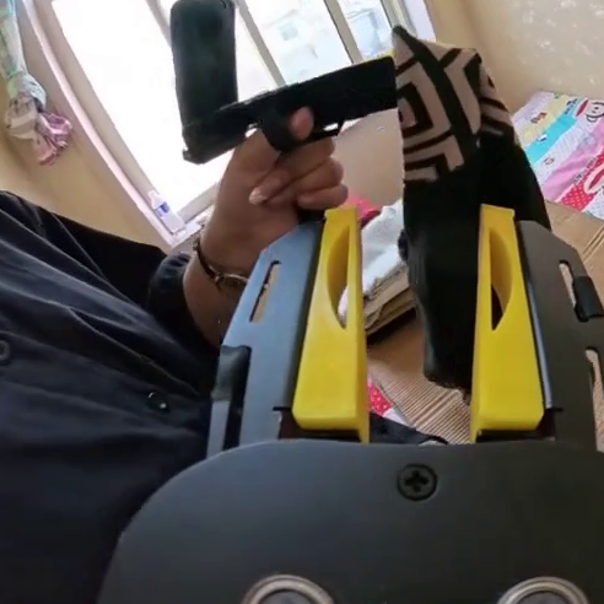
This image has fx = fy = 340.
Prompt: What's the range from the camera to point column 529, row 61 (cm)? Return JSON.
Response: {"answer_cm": 115}

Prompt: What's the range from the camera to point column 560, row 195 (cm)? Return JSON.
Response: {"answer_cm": 86}

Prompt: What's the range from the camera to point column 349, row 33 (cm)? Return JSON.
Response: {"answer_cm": 140}

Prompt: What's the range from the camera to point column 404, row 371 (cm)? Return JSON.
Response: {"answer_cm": 85}

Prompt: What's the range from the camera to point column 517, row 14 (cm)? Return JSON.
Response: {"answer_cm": 100}

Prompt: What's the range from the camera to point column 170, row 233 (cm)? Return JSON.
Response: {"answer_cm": 169}

